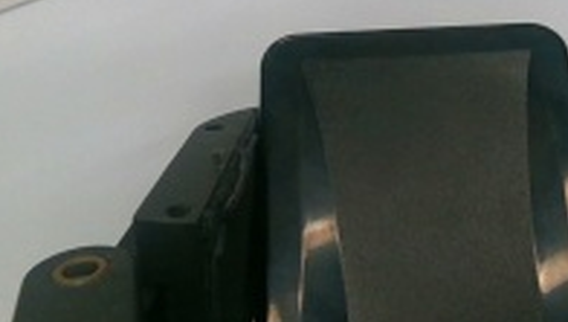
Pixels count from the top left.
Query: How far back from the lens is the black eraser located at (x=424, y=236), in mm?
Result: 82
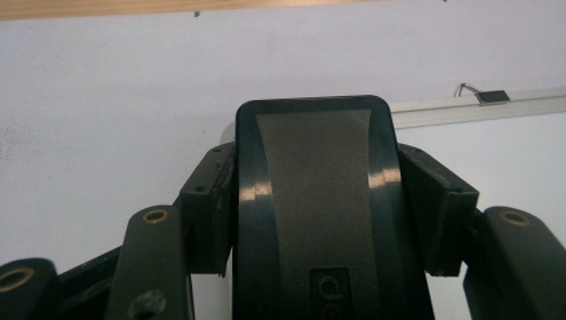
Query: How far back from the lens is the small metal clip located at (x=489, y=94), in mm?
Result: 172
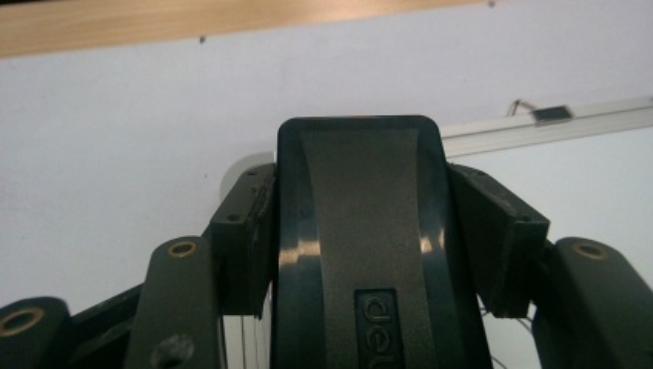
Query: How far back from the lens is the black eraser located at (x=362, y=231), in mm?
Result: 84
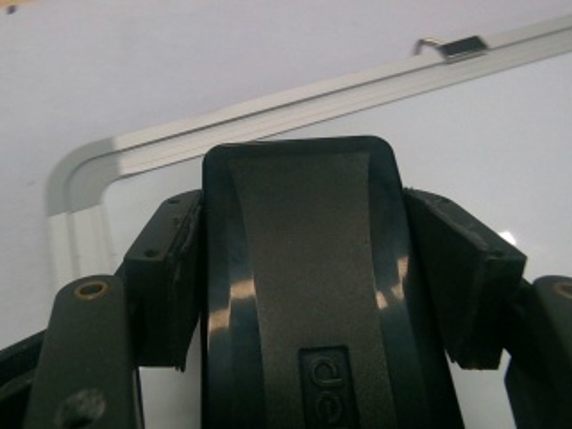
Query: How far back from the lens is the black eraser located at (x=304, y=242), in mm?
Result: 86
